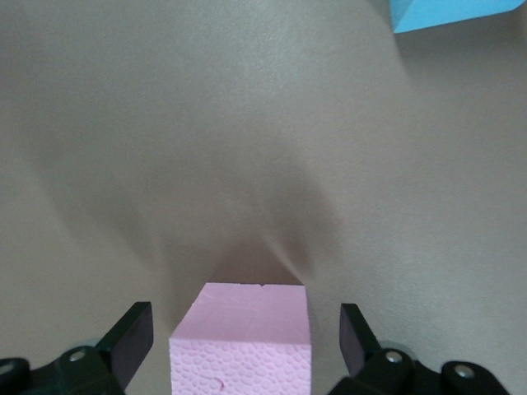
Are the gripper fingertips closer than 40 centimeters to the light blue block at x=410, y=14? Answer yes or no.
Yes.
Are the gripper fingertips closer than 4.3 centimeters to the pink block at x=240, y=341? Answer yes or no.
Yes.
